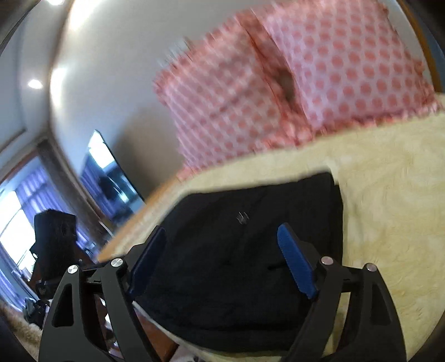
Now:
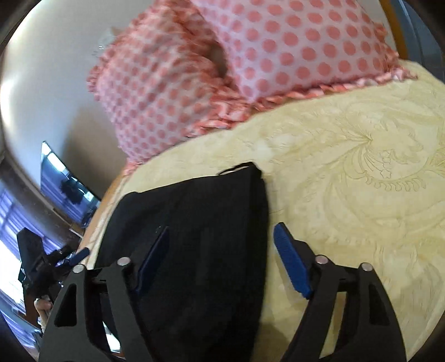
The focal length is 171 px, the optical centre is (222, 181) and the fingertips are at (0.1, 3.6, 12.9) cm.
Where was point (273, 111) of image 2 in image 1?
[335, 137]
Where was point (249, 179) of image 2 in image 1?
[328, 185]
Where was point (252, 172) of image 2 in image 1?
[329, 179]
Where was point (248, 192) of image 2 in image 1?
[325, 198]
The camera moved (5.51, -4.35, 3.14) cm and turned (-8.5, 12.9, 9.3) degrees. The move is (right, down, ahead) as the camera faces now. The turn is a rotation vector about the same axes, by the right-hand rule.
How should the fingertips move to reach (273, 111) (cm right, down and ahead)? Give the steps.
Same point in image 1: (335, 137)
Lens distortion: too large to triangulate
Depth by eye ≈ 30.3 cm
Right of the camera ≈ 9.9 cm
Down from the camera ≈ -13.6 cm
From the fingertips = (right, down, depth) - fingertips = (9.9, -13.6, 30.3) - (0.1, 3.6, 12.9) = (9.8, -17.2, 17.4) cm
Between the fingers? no
